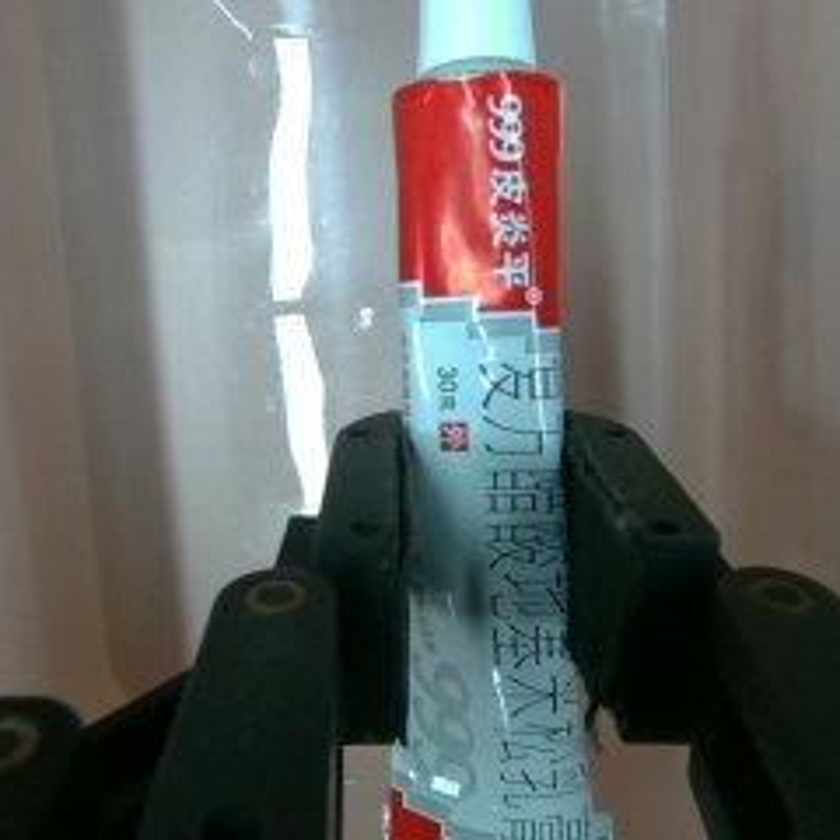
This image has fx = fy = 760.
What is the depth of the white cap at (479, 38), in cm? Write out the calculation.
Actual span ≈ 1.4 cm
Opposite edges: (421, 38), (530, 38)
Apparent span = 530 − 421 = 109 px
Distance from the camera = focal length × actual span ÷ apparent span = 760 × 1.4 ÷ 109 = 9.8 cm
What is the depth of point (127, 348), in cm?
18.6
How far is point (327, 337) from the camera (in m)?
0.18
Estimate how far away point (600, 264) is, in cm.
17.5
